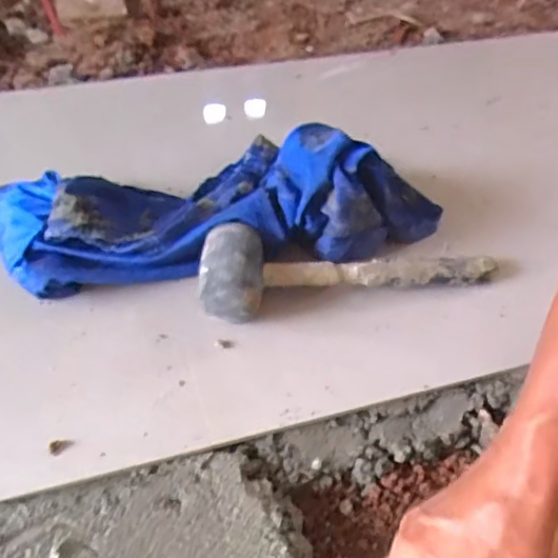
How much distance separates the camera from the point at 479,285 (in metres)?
0.636

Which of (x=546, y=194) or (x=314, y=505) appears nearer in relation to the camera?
(x=314, y=505)

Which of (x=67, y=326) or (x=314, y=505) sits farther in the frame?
(x=67, y=326)

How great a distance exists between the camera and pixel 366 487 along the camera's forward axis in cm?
51.7

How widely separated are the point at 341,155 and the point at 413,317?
173 millimetres

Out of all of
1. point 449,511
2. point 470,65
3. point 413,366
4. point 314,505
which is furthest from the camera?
point 470,65

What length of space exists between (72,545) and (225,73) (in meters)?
0.693

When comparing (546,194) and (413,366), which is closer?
(413,366)

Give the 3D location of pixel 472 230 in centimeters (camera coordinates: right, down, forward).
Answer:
(21.8, -5.5, 70.3)

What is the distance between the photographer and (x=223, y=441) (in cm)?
50.9

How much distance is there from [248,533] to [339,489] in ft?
0.307

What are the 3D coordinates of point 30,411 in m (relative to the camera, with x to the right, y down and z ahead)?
(-0.209, 0.111, 0.513)

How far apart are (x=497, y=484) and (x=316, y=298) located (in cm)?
30.7

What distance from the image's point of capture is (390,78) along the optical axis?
2.998ft

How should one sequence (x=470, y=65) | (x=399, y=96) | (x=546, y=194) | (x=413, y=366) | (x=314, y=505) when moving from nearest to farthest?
(x=314, y=505)
(x=413, y=366)
(x=546, y=194)
(x=399, y=96)
(x=470, y=65)

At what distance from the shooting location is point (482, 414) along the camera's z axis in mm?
555

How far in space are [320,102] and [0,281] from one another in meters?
0.480

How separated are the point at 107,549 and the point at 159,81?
655mm

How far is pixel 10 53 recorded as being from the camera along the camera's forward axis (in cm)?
101.6

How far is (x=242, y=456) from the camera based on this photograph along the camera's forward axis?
1.653ft

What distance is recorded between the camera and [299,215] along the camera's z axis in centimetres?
62.0

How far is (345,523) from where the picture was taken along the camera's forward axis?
1.654 feet

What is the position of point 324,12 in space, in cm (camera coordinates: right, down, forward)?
(8.6, -49.9, 116.6)
